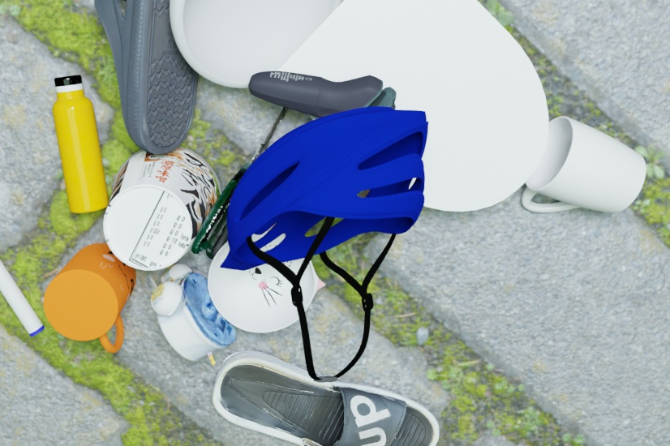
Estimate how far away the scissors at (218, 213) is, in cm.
79.2
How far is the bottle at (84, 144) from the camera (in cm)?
79.7
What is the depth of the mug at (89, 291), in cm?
80.6
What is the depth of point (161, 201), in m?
0.71
